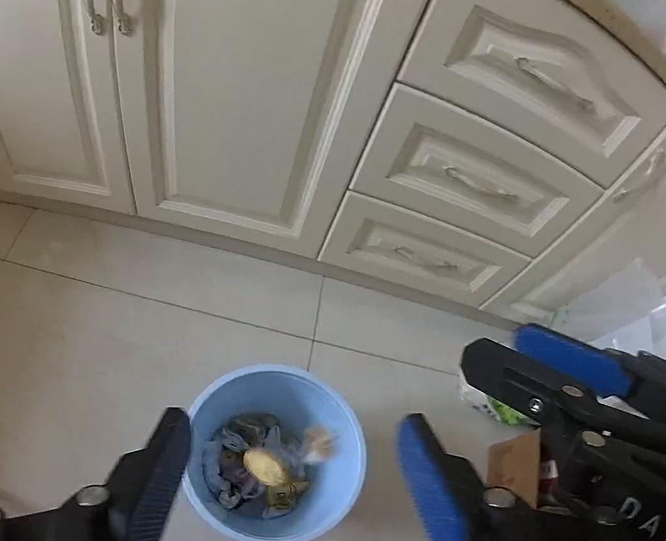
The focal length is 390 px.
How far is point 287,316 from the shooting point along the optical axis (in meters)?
0.86

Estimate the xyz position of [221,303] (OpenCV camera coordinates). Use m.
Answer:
(-0.233, 0.068, 0.825)

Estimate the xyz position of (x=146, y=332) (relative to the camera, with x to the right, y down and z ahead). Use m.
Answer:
(-0.371, 0.119, 0.737)

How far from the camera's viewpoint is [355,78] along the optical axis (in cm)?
52.3

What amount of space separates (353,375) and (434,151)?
488 millimetres

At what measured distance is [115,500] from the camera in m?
0.06

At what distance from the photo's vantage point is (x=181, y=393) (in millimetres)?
700

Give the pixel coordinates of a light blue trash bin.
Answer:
(352,447)

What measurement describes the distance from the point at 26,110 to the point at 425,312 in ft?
3.23

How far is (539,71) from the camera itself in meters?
0.46

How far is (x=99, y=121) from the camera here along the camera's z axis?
59.0cm

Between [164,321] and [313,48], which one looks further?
[164,321]

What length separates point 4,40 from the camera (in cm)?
40.8

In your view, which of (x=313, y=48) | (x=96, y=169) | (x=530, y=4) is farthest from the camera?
(x=96, y=169)

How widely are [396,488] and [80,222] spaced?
3.025 feet

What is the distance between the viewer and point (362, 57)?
1.617 feet

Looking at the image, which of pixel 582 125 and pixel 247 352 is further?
pixel 247 352

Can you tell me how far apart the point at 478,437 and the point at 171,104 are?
0.94 metres
